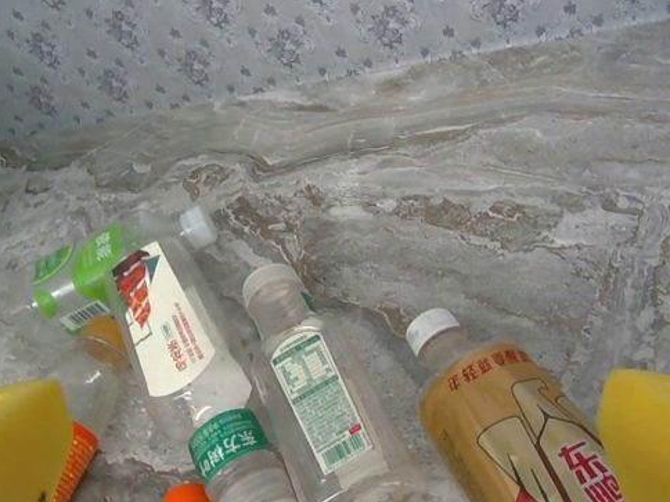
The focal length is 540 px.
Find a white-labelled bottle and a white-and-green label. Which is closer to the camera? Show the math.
White-labelled bottle: pixel (346, 455), depth ≈ 24.8 cm
White-and-green label: pixel (303, 363), depth ≈ 28.8 cm
Comparison: 24.8 < 28.8
Closer to the camera: white-labelled bottle
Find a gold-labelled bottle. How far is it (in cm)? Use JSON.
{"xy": [522, 451], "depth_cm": 22.1}
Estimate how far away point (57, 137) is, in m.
0.69
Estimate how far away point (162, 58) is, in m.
0.63
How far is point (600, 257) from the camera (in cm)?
34.2
